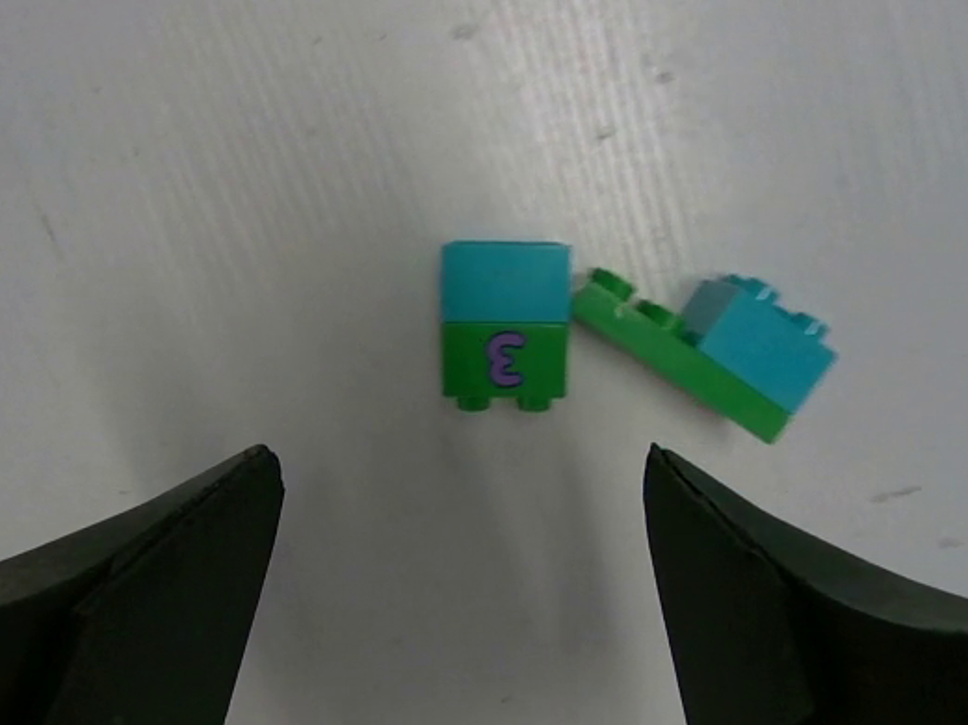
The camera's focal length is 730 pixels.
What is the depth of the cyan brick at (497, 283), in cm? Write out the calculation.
Real span ≈ 3.2 cm
Endpoints: (441, 283), (571, 283)
Span in the image = 571 − 441 = 130 px
Distance from the camera = focal length × real span ÷ span in the image = 730 × 3.2 ÷ 130 = 18.0 cm
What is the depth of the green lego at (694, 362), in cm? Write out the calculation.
Real span ≈ 6.3 cm
Endpoints: (581, 286), (785, 423)
Span in the image = √((785 − 581)² + (423 − 286)²) = 246 px
Distance from the camera = focal length × real span ÷ span in the image = 730 × 6.3 ÷ 246 = 18.7 cm
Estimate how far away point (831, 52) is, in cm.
19.6
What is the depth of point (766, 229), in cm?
20.6
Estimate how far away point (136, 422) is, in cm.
21.8
